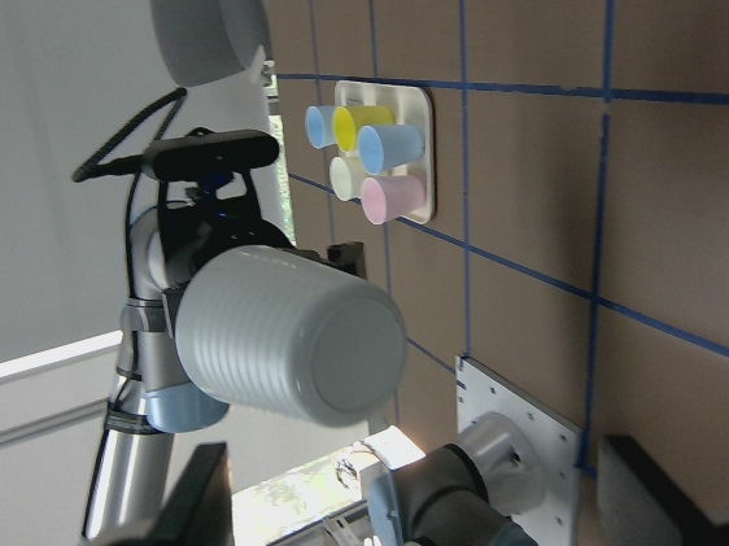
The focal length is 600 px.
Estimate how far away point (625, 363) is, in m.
0.692
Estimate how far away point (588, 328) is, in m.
0.730
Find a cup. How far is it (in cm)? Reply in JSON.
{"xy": [387, 196], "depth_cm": 93.7}
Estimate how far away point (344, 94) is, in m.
1.136
